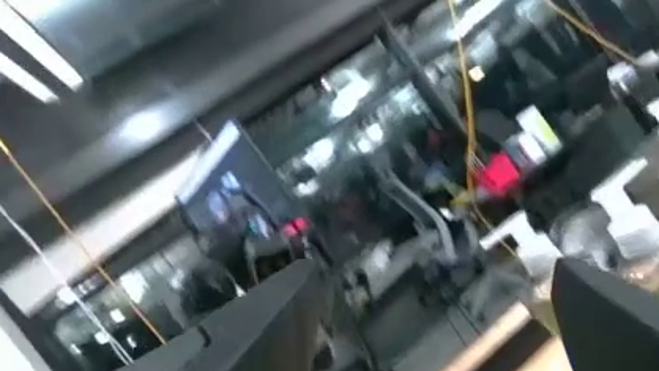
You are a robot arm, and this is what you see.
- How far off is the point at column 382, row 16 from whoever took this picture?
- 12.6 feet.
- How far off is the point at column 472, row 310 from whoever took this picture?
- 11.1 feet.
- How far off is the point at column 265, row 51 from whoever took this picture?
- 12.2 feet.
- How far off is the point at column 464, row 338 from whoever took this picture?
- 10.7 feet.
